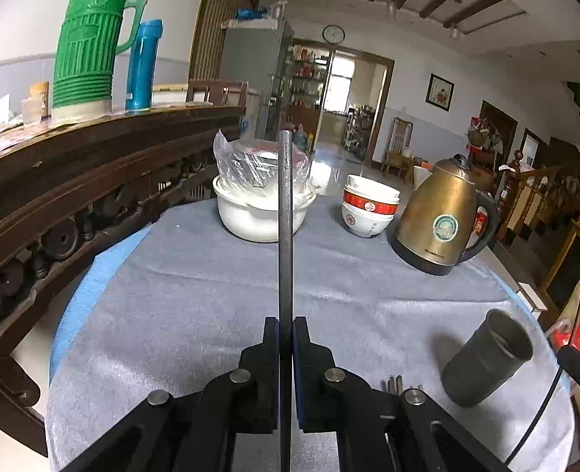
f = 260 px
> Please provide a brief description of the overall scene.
The photograph shows an indoor room with a cloth-covered table bearing bowls, a kettle and a dark cup. A black gripper at the bottom edge holds a thin stick vertically in front of the camera. Carved wooden furniture stands on the left, and a doorway and a wall clock are visible in the background.
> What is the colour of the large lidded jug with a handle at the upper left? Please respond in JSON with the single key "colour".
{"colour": "green"}
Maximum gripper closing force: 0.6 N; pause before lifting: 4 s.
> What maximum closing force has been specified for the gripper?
0.6 N
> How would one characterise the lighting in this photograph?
Bright and fairly even
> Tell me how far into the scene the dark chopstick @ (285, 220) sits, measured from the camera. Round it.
5 in
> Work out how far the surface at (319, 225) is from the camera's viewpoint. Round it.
22 in
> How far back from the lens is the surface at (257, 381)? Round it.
3 in
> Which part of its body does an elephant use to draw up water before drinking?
Its trunk
